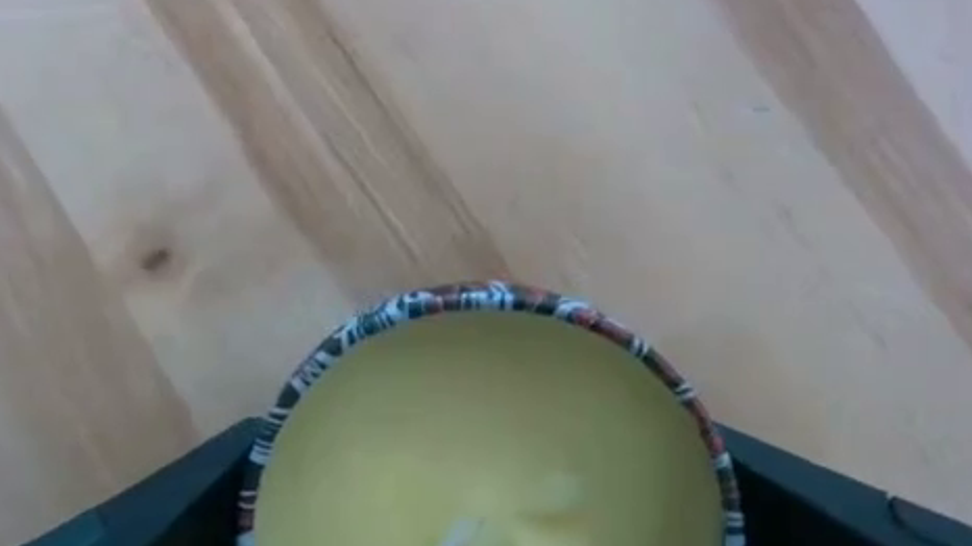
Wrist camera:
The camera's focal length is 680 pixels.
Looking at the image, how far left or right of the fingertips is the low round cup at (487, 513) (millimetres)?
Maybe 2 mm to the left.

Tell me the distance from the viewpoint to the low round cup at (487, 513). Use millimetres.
The depth is 85 mm.

